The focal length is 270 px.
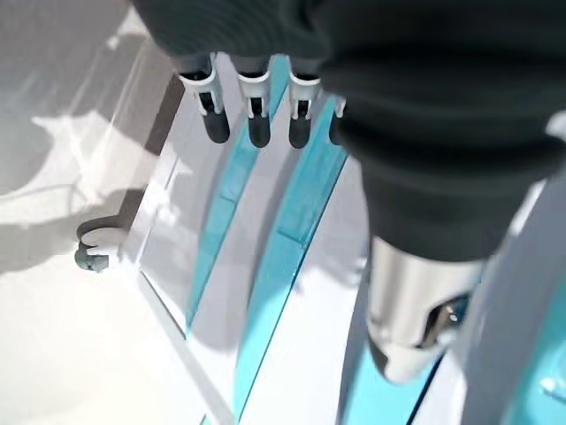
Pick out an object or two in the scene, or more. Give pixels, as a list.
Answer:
- blue strips (297, 221)

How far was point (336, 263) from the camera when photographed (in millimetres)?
162

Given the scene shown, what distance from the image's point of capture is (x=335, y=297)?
0.522 ft

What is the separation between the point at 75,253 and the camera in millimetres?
481

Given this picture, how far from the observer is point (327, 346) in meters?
0.160

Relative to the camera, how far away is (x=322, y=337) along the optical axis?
16.0 cm

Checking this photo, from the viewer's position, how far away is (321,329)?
16.0 cm
